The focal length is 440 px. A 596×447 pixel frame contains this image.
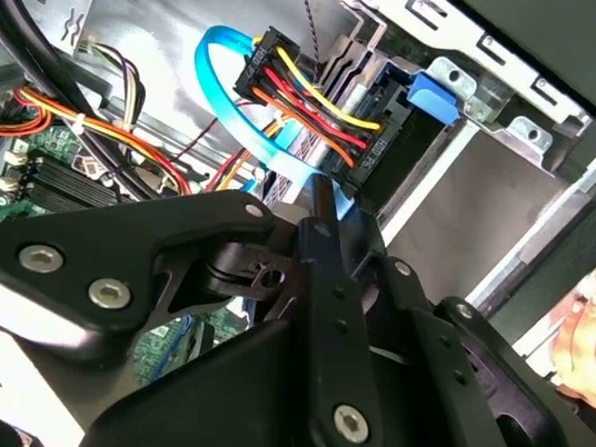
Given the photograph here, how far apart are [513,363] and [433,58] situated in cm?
9.6

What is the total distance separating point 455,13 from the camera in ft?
0.405

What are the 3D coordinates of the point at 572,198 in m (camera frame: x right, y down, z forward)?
(0.095, -0.009, 0.151)

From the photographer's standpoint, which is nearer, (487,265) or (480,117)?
(480,117)

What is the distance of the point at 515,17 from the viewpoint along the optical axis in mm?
121

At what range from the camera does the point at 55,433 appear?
2.56 inches

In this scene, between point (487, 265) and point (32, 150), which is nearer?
point (487, 265)

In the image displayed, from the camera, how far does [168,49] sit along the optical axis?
28.4cm

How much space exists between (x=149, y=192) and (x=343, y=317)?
0.612 ft

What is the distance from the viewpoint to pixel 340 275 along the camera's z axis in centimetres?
9.9

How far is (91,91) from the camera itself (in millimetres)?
286

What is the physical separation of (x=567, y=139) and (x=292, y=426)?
0.133m

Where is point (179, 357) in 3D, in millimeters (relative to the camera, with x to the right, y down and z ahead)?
(-88, 100, 325)

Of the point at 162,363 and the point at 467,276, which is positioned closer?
the point at 467,276

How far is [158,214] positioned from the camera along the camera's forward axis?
93 millimetres

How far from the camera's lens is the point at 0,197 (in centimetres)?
30.5

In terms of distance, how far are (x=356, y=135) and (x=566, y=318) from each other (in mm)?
345

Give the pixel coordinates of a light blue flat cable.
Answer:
[220, 106]
